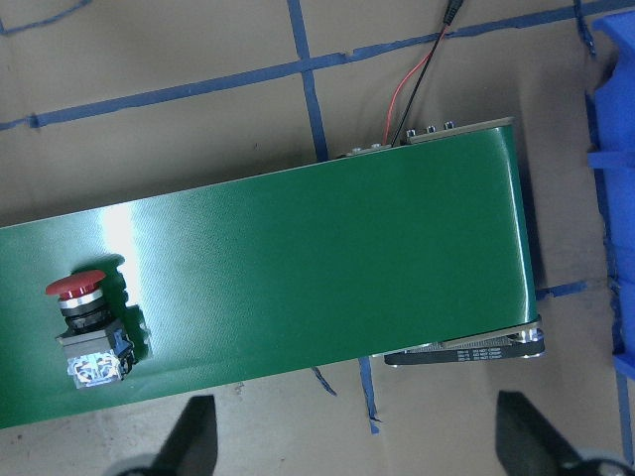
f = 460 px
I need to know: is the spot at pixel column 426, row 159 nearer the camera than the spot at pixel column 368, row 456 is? yes
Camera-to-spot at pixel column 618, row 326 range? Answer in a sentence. It's about 42.8 cm away.
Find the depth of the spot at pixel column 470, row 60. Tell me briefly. Depth: 39.1 cm.
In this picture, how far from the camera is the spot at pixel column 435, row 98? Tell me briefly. Roughly 39.4 cm from the viewpoint.
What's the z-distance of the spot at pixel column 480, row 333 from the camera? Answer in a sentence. It's roughly 34.7 cm from the lens.
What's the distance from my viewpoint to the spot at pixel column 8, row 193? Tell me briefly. 39.4 cm or so.
